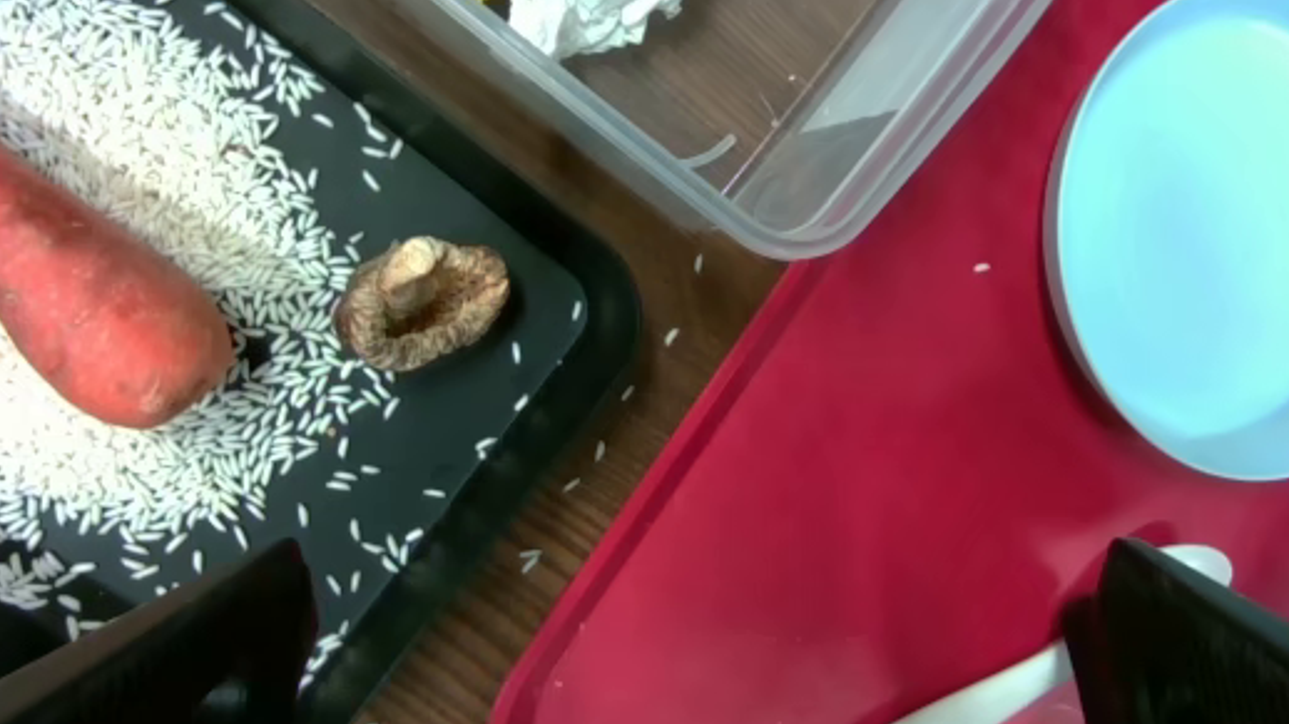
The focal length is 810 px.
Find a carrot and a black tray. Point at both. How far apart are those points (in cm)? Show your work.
Carrot: pixel (115, 327), depth ≈ 18.6 cm
Black tray: pixel (456, 197), depth ≈ 24.2 cm
Gap in the image plane ≈ 7.3 cm
Depth gap = 24.2 - 18.6 = 5.6 cm
Total distance = sqrt(gap in the image plane^2 + depth gap^2) = sqrt(7.3^2 + 5.6^2) = 9.2 cm
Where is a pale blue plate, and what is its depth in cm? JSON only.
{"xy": [1252, 235], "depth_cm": 31.5}
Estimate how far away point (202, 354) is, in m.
0.199
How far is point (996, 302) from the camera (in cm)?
28.8
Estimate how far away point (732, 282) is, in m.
0.266
